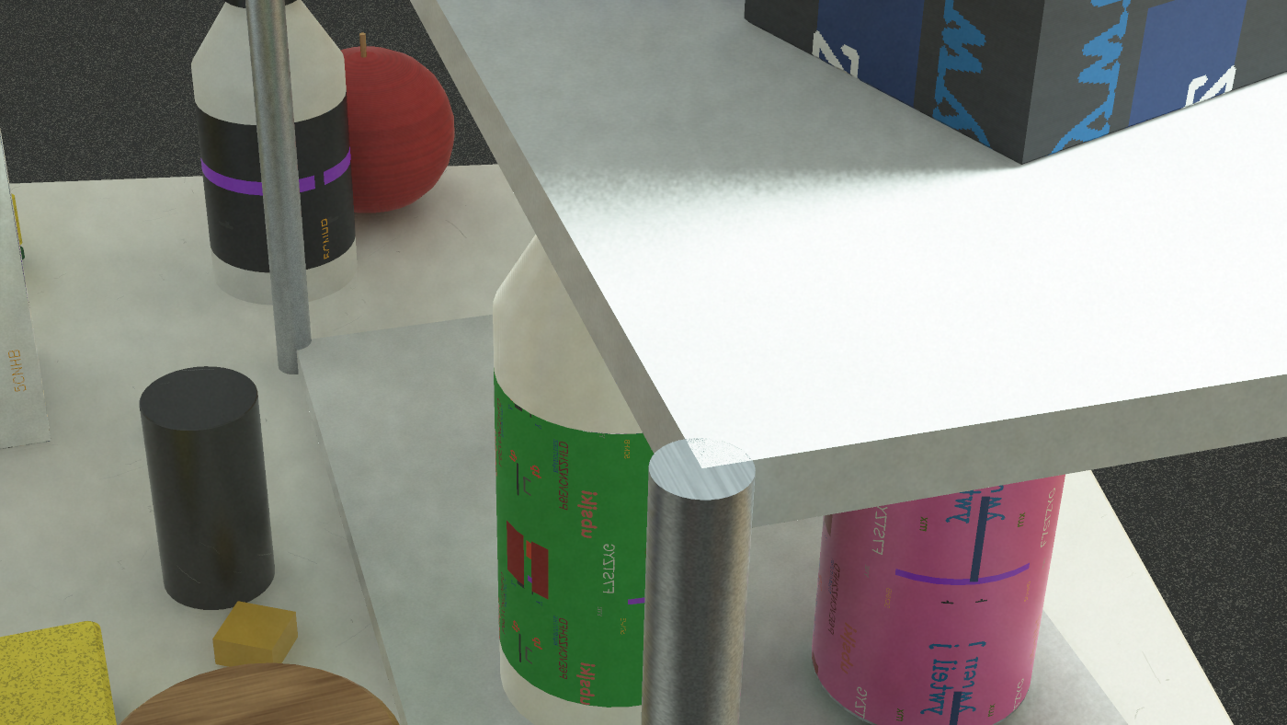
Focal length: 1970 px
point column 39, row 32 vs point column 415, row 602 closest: point column 415, row 602
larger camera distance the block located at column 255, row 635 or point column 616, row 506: block located at column 255, row 635
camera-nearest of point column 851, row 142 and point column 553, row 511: point column 851, row 142
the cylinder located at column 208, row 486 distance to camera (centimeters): 60.6
